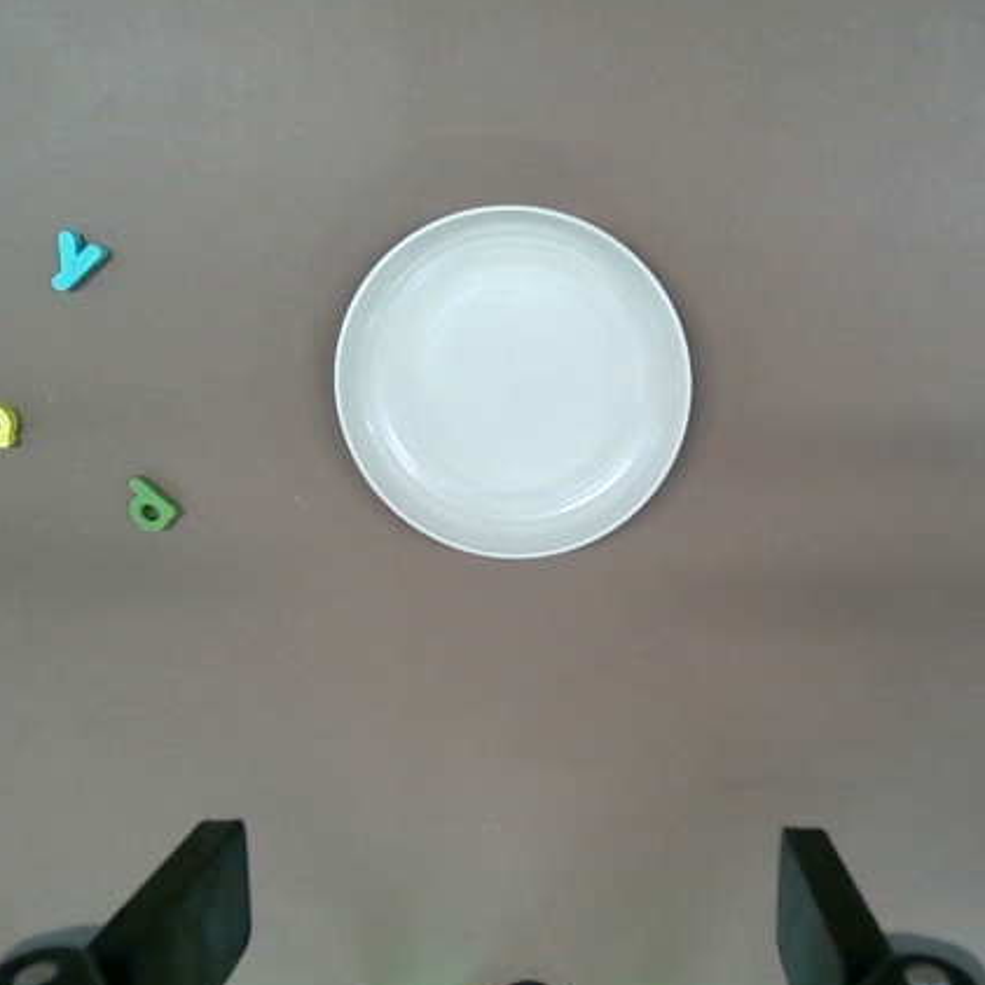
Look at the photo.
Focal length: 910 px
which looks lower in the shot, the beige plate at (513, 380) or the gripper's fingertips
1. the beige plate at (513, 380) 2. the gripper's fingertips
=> 2. the gripper's fingertips
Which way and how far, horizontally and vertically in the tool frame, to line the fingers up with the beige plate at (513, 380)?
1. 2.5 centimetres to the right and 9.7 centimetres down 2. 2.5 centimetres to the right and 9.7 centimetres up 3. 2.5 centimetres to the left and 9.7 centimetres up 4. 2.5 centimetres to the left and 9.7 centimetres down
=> 3. 2.5 centimetres to the left and 9.7 centimetres up
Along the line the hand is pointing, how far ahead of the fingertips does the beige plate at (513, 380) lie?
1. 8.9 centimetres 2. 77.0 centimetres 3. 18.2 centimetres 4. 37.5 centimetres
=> 4. 37.5 centimetres
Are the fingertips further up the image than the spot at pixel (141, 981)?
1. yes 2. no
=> 1. yes
